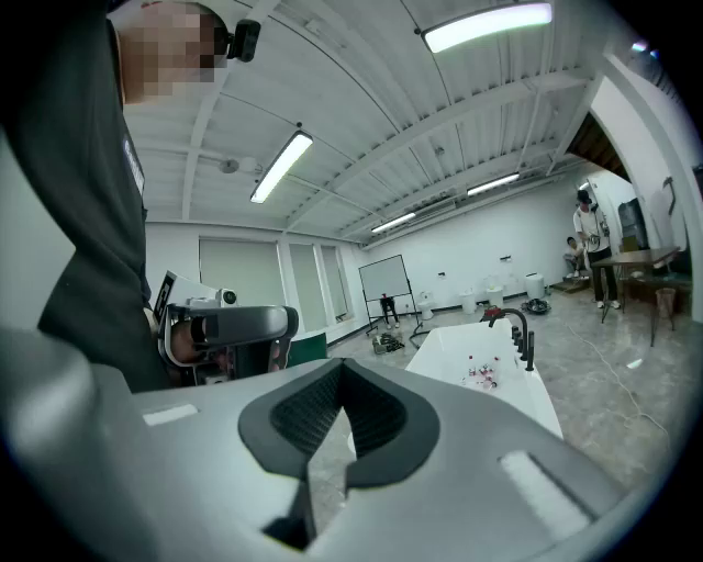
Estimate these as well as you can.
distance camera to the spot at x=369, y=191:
3.04 m
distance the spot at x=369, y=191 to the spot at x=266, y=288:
2.84 m
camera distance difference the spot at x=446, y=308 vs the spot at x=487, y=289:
0.88 m
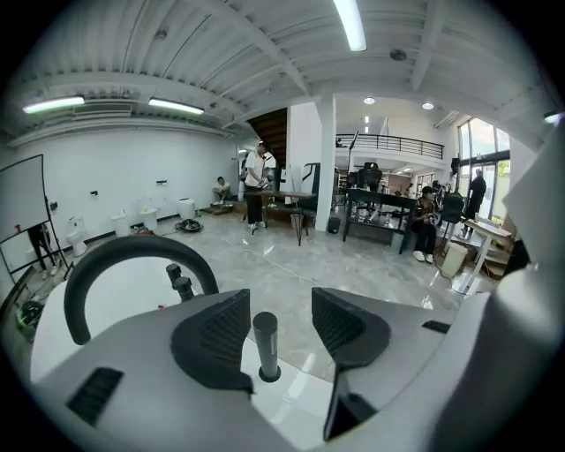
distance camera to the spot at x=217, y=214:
3.60 m
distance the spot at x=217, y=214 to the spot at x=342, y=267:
3.43 m
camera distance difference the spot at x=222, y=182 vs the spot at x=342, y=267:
2.75 m
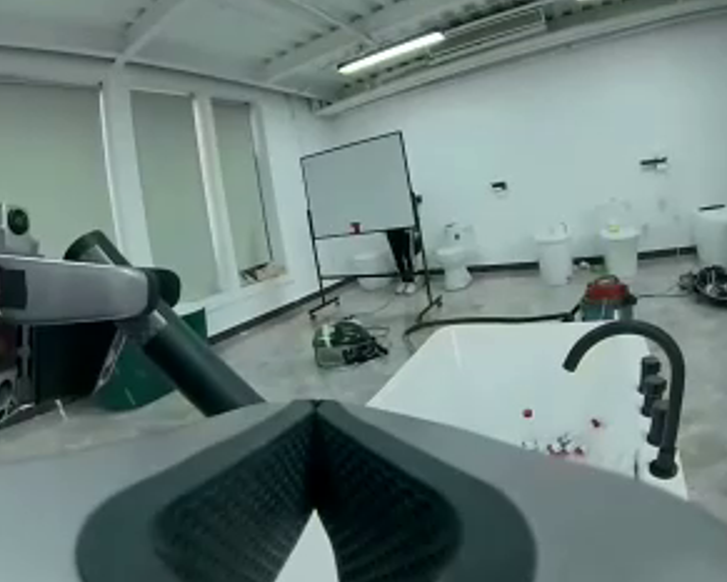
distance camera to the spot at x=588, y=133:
3.71 m
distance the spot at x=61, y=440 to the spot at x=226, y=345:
1.74 m
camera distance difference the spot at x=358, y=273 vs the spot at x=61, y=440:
2.95 m
